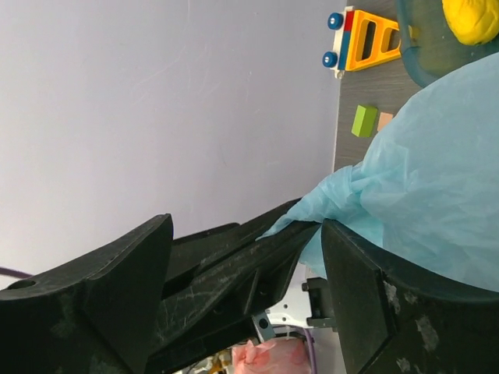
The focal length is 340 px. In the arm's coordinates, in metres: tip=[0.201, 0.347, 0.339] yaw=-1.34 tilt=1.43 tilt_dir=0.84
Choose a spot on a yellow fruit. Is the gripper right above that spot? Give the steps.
Yellow fruit: at (475, 15)
Going straight down, the gripper lands at: (285, 225)
Offset right in the image ~ -0.122 m (measured in the arm's xy plane; from this camera angle, the point appears right of the landing spot)
Offset up in the image ~ 0.211 m
Image right, in the arm's axes = (cos(yaw), sin(yaw)) = (cos(-1.34), sin(-1.34)) = (0.229, -0.973)
Image up, in the arm's axes = (-sin(yaw), cos(yaw)) = (0.973, 0.229)
Move = offset right * image right + offset up * image up = -0.122 * (0.229, -0.973) + 0.211 * (0.973, 0.229) = (0.177, 0.167) m
New position = tip + move = (0.201, 0.347) + (0.177, 0.167) = (0.378, 0.514) m
Distance to move = sqrt(0.177**2 + 0.167**2) = 0.243 m
Lined up (within 0.02 m)? 0.243 >= 0.02, so no
